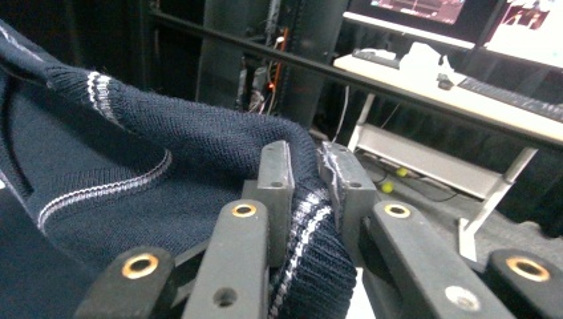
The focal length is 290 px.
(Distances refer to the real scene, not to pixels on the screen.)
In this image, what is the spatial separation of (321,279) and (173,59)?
5.058ft

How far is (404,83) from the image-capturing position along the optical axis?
1.048m

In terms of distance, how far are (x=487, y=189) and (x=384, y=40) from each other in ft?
3.263

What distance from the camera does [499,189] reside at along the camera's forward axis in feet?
4.447

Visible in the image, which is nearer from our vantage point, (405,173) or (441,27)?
(441,27)

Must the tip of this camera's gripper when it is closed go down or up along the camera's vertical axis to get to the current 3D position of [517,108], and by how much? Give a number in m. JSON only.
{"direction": "up", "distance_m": 0.202}

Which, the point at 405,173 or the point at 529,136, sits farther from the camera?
the point at 405,173

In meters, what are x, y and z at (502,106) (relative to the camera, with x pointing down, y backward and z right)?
(-0.193, -1.035, 0.805)

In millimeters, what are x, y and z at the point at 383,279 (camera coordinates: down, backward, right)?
(28, -68, 24)

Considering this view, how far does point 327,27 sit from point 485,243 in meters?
1.409

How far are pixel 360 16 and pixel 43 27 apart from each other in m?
1.285

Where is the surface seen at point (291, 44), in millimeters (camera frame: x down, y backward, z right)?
(-764, -1900, 74)

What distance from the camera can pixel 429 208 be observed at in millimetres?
1681

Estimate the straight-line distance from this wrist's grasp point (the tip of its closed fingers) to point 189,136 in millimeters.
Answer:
52

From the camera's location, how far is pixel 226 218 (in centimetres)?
6.8

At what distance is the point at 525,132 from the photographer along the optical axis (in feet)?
2.723

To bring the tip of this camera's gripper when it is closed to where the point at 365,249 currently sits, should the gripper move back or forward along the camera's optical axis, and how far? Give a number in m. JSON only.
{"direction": "back", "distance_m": 0.034}

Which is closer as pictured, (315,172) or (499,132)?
(315,172)

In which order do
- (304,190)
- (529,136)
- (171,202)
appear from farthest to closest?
1. (529,136)
2. (171,202)
3. (304,190)

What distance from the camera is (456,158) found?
145.9 centimetres

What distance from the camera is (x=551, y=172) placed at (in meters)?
1.534

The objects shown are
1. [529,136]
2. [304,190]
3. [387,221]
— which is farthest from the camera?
[529,136]

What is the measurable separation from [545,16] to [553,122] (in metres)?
0.405

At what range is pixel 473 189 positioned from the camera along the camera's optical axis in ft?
4.814

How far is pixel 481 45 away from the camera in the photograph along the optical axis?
3.790 ft

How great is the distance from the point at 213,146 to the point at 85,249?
0.228 feet

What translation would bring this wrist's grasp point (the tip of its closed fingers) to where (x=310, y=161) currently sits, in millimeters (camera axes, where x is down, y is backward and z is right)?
(-8, 5, 2)
